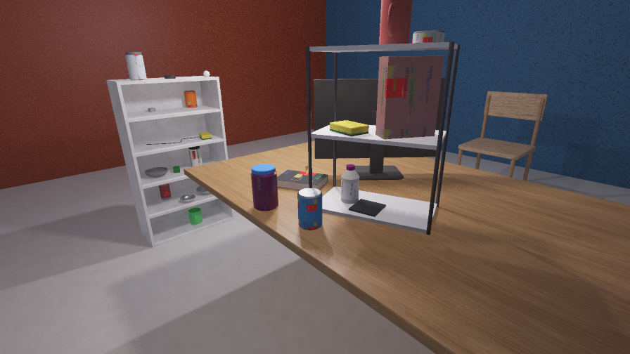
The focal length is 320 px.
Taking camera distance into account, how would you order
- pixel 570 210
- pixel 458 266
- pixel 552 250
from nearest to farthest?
pixel 458 266 → pixel 552 250 → pixel 570 210

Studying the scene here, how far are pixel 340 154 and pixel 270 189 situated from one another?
0.444 meters

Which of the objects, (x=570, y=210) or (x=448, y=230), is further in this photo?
(x=570, y=210)

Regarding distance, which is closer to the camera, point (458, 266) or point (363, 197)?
point (458, 266)

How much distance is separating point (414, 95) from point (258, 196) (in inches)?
22.65

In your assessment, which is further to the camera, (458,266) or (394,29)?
(394,29)

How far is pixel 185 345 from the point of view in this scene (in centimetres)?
132.9

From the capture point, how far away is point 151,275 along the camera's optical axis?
69.65 inches

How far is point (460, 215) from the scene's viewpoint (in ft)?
3.379

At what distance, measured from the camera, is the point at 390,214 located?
102.0 cm

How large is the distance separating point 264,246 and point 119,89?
1.206m

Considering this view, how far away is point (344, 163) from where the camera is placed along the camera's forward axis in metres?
1.570

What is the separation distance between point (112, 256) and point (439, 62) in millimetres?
2078

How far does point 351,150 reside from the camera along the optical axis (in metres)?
1.383

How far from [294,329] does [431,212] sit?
34.16 inches

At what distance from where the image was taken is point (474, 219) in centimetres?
100.6

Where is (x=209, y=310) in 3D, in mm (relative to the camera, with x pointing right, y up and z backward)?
(-501, -635, -1518)

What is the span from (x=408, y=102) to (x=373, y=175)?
51.7 cm

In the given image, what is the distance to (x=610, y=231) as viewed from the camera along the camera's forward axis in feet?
3.040

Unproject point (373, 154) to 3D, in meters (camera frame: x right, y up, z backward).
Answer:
(0.251, 0.095, -1.363)

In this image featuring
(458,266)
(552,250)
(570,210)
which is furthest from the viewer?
(570,210)

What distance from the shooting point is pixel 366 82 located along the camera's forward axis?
128.6 centimetres

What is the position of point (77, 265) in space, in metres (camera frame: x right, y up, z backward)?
(-1.393, -0.518, -1.871)
